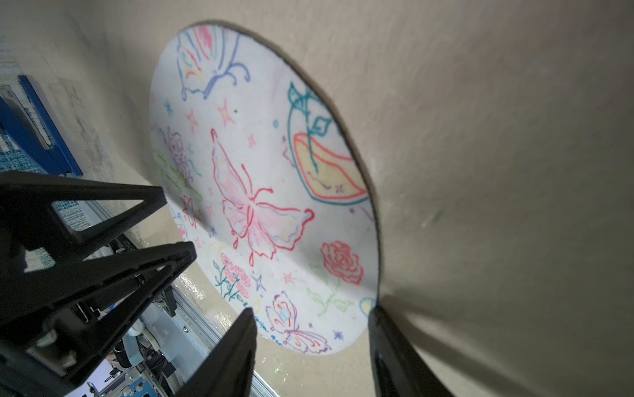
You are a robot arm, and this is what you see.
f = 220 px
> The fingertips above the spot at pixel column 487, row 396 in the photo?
yes
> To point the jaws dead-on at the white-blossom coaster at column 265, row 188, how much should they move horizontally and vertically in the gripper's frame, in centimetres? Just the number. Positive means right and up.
(-2.3, 4.5)
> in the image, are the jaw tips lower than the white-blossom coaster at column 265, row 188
yes
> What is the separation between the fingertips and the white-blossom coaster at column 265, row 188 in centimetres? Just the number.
6.0
